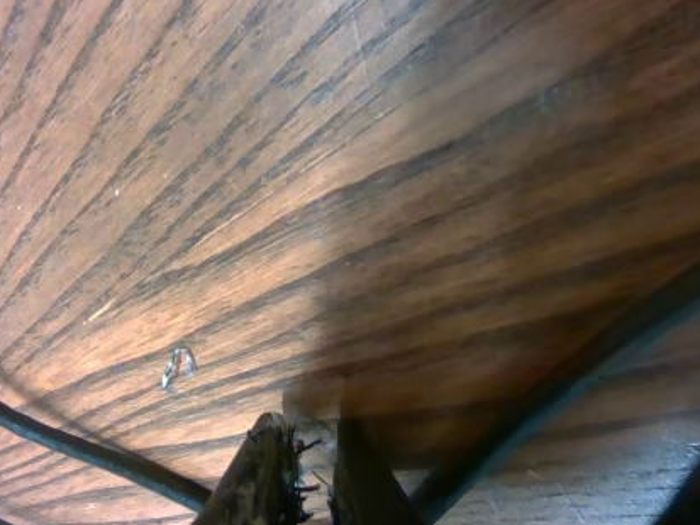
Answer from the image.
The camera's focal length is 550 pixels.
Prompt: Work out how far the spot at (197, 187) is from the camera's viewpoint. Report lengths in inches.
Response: 3.4 inches

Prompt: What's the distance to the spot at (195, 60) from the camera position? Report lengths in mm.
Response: 77 millimeters

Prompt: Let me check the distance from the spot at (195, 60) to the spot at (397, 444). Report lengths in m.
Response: 0.069 meters

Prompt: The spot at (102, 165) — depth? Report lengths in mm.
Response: 95 millimeters

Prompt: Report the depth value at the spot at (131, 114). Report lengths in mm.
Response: 87 millimeters

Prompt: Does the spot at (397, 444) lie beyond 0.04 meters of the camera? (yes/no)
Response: yes

